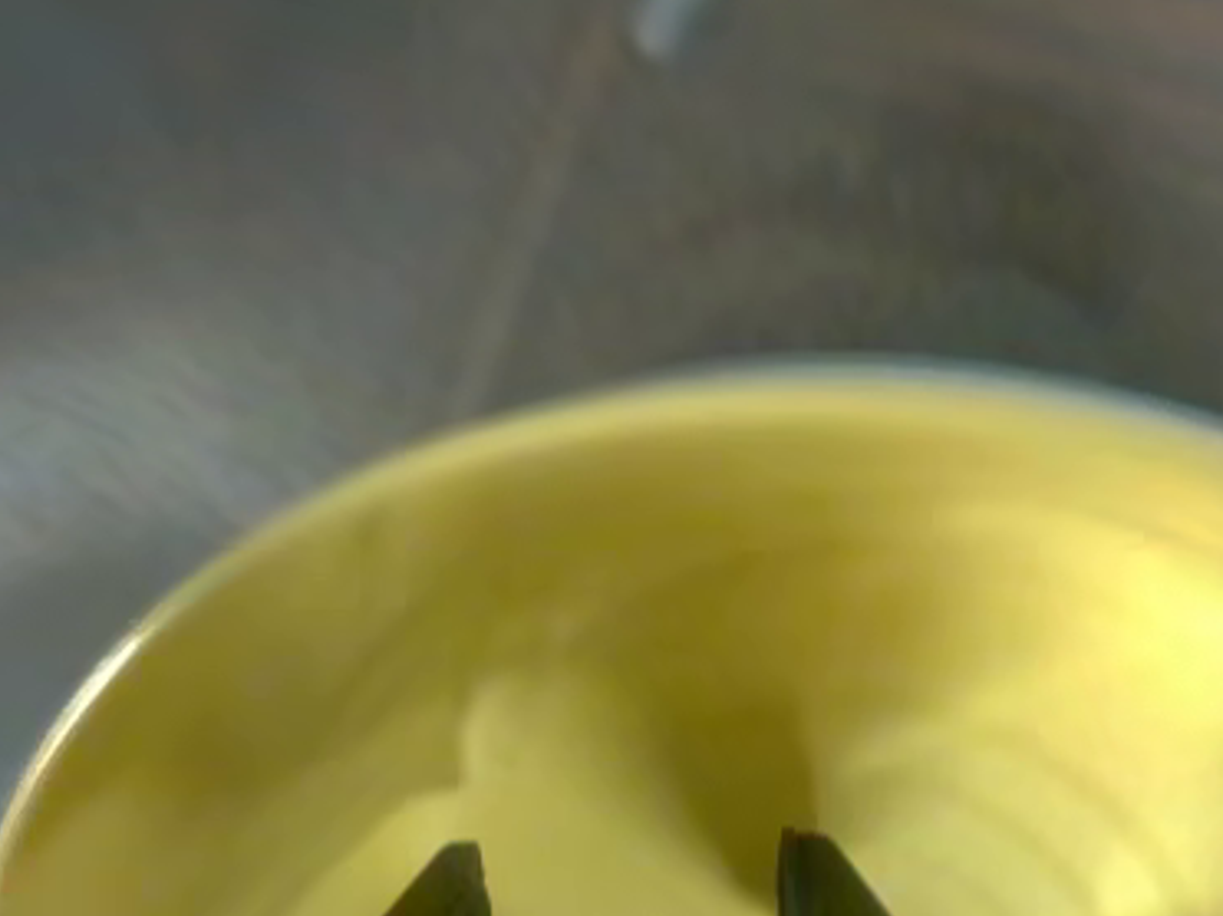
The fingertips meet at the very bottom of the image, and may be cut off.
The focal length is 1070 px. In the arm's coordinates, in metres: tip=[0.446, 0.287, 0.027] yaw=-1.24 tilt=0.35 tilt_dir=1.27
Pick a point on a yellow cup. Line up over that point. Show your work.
Yellow cup: at (1214, 736)
Going straight down, the gripper lands at: (656, 800)
Gap right in the picture ≈ 0.051 m
Gap up in the picture ≈ 0.014 m
Picture right, in the arm's axes = (cos(yaw), sin(yaw)) = (cos(-1.24), sin(-1.24)) = (0.325, -0.946)
Picture up, in the arm's axes = (-sin(yaw), cos(yaw)) = (0.946, 0.325)
Move = gap right · picture right + gap up · picture up = 0.051 · (0.325, -0.946) + 0.014 · (0.946, 0.325) = (0.030, -0.044) m
Target = tip + move = (0.446, 0.287) + (0.030, -0.044) = (0.476, 0.243) m
Distance to move = √(0.030² + (-0.044)²) = 0.053 m
Lined up to begin with (within 0.02 m)? 0.053 ≥ 0.02, so no
